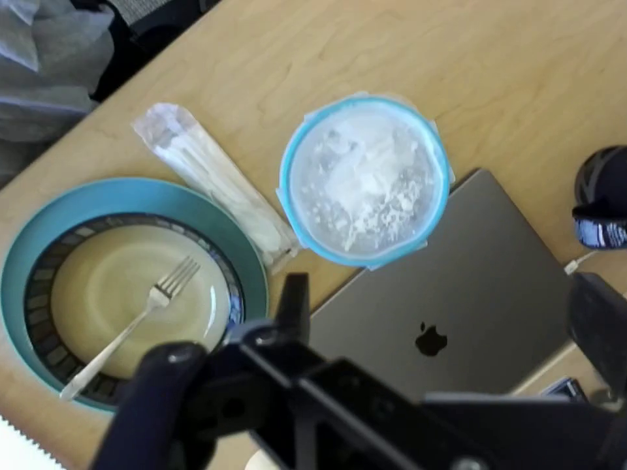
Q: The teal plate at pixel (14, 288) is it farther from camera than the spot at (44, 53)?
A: yes
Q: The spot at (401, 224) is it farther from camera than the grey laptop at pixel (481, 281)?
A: no
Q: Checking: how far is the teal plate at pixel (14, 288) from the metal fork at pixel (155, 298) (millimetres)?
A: about 131 mm
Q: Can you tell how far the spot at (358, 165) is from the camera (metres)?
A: about 0.454 m
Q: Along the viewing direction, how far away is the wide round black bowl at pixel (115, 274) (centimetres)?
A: about 51.5 cm
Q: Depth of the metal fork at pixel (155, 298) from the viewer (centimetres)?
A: about 51.8 cm
